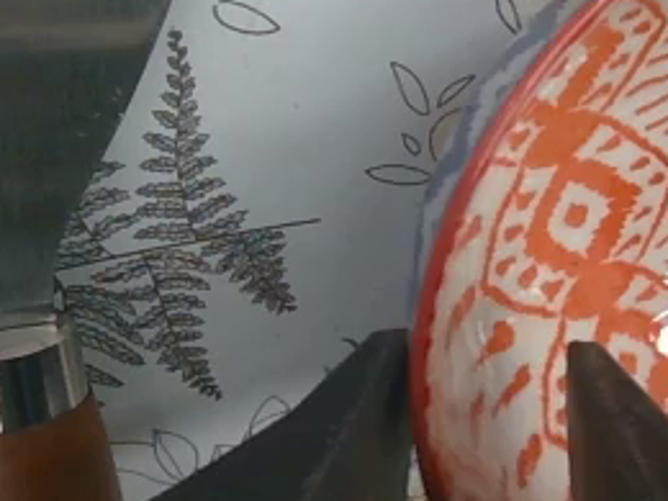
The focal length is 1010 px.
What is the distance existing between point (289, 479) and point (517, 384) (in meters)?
0.08

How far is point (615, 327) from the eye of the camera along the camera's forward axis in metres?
0.18

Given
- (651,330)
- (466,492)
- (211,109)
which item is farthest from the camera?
(651,330)

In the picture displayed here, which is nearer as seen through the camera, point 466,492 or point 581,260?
point 466,492

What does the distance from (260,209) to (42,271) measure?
0.03 m

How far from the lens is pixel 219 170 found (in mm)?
161

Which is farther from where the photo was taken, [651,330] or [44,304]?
[651,330]

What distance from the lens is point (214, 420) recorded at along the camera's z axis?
176 mm

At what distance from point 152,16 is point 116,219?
32 mm

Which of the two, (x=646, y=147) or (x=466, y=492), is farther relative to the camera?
(x=646, y=147)

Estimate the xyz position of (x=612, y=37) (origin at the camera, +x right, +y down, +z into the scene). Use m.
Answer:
(0.043, -0.033, 0.150)

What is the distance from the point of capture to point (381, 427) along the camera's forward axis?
112 millimetres

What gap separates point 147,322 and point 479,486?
2.38 inches

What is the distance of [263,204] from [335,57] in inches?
1.02

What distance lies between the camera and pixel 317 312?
0.570 ft

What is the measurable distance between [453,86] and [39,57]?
2.47 inches

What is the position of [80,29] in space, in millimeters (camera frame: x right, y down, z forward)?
(-34, -30, 145)

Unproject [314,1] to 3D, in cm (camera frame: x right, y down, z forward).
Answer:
(-0.3, -3.8, 15.5)

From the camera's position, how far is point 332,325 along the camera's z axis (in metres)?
0.17

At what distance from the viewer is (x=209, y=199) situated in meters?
0.16

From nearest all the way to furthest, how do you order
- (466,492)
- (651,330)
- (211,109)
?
(466,492)
(211,109)
(651,330)

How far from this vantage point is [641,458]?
9.1 cm

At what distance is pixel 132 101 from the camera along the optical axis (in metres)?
0.15
